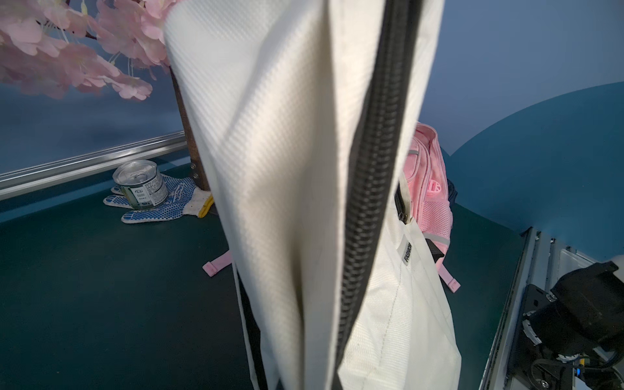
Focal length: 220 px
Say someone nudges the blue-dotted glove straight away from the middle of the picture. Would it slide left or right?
left
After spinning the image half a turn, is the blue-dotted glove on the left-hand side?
no
